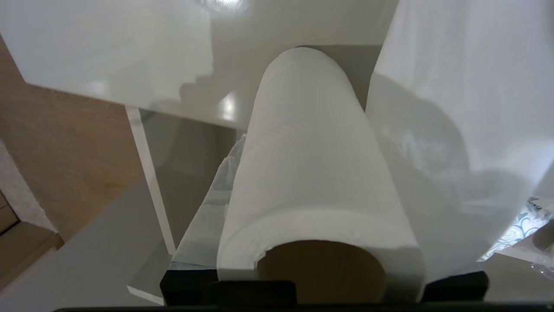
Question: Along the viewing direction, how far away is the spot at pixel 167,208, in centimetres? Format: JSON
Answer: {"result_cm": 35.9}

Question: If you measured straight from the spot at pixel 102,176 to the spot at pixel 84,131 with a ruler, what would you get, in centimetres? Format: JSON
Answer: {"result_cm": 23.4}

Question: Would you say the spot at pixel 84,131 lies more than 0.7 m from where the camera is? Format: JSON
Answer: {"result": true}

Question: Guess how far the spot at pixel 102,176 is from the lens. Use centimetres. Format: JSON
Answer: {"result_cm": 129.2}

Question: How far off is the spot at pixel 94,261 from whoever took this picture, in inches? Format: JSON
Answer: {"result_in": 32.3}

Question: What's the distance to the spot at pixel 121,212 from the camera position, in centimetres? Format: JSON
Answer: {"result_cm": 96.5}

